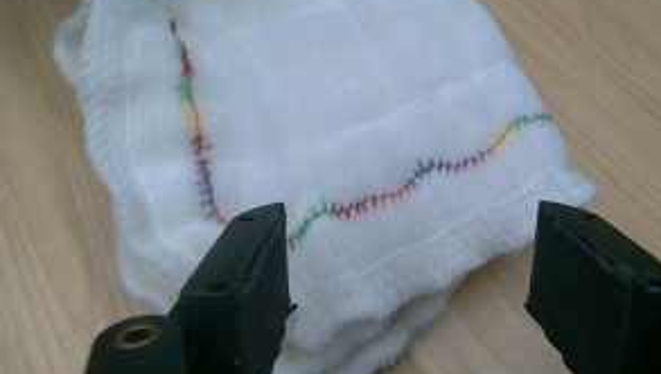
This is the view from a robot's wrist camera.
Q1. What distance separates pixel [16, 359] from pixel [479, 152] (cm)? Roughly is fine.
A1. Looks like 14 cm.

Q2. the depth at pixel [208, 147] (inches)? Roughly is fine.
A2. 6 in, roughly.

